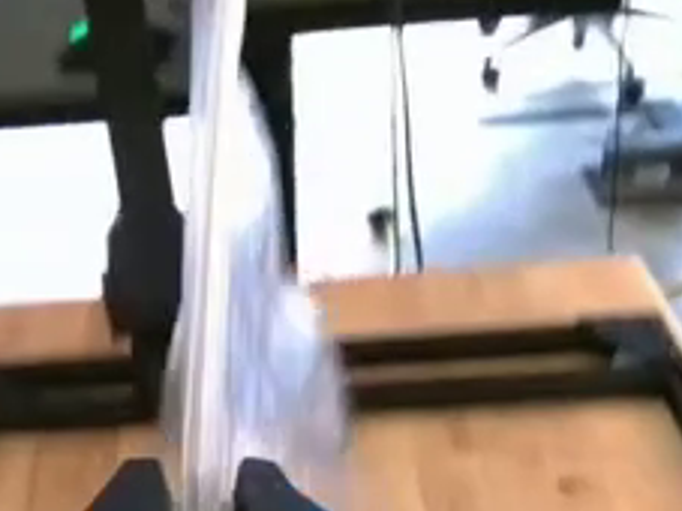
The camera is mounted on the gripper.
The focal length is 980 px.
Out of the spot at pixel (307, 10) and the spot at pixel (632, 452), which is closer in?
The spot at pixel (632, 452), by the look of it.
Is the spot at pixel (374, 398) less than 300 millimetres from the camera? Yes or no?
No
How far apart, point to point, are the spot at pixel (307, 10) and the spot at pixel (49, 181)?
Somewhere around 1967 millimetres.
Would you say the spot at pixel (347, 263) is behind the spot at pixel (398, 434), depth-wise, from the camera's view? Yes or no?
Yes
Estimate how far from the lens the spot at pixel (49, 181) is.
2752 millimetres or so.
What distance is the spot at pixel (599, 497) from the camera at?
The camera is 698 millimetres from the spot at pixel (599, 497).
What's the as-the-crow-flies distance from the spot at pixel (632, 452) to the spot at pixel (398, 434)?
Roughly 159 millimetres.
